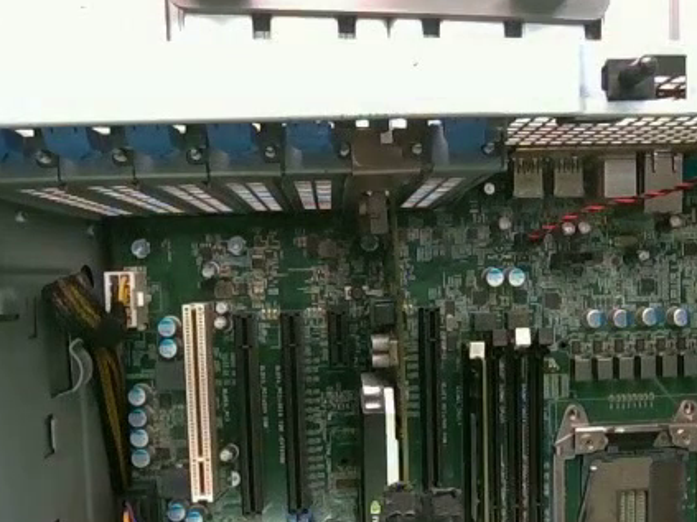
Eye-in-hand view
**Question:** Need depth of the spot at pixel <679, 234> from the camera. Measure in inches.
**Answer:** About 11.7 in.

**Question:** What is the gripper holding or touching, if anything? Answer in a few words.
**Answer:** No gripper is visible

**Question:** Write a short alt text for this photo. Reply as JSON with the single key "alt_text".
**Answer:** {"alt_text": "Inside of an open desktop computer case, showing a green circuit board with expansion slots and blue slot clips along the back."}

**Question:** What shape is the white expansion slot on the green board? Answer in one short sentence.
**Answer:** It is a long, narrow rectangle.

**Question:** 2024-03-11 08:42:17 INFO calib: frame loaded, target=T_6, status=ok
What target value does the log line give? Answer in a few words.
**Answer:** T_6

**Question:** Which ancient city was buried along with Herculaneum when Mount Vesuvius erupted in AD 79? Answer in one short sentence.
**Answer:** Pompeii was buried by the eruption.

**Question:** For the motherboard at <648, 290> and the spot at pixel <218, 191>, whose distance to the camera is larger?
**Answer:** The motherboard at <648, 290>.

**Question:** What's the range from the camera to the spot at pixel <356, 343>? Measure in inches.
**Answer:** About 11.5 in.

